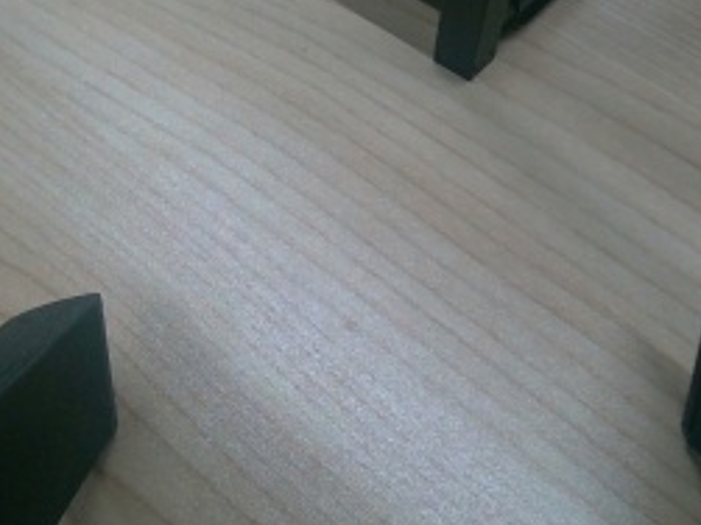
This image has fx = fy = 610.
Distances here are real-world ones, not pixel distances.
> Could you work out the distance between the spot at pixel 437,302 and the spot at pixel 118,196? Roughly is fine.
0.04 meters
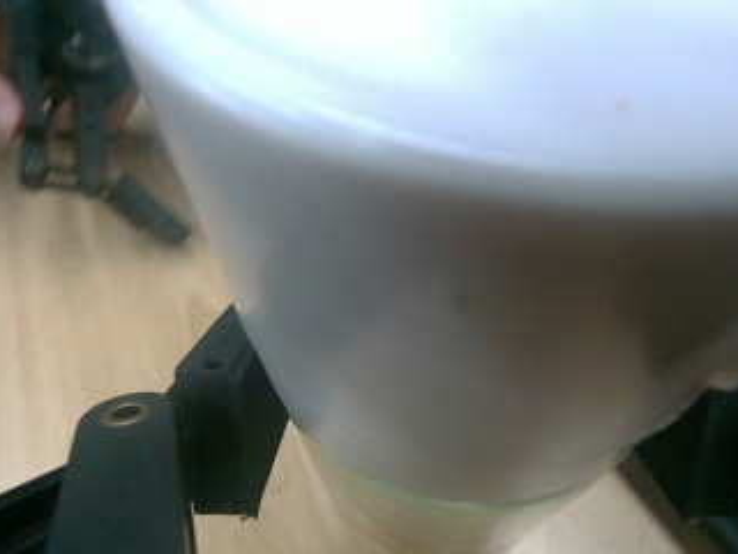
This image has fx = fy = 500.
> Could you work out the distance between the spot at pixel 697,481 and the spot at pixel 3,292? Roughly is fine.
0.29 meters
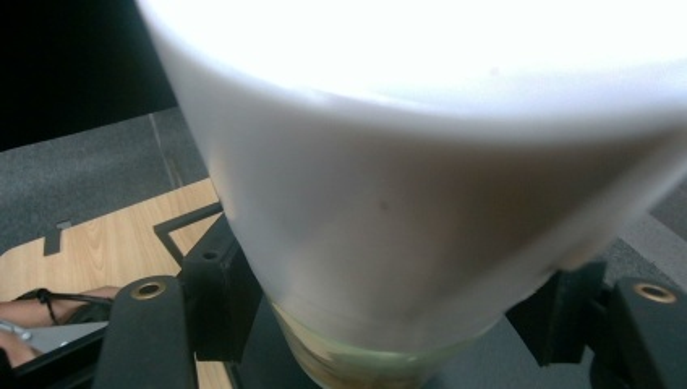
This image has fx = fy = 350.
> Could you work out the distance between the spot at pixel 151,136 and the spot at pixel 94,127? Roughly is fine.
0.21 meters
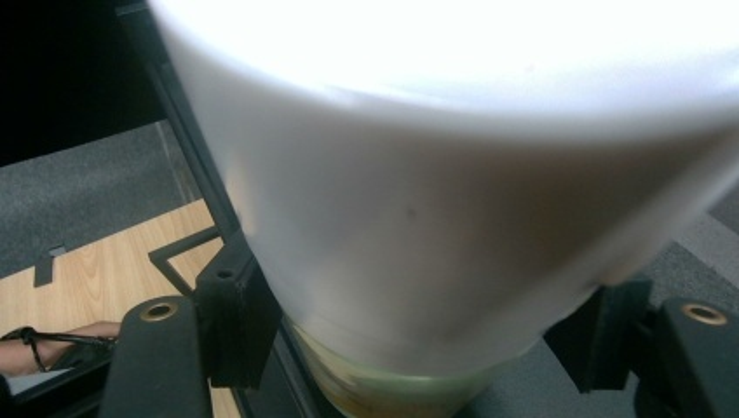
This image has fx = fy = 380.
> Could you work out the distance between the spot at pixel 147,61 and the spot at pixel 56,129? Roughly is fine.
1.40 meters
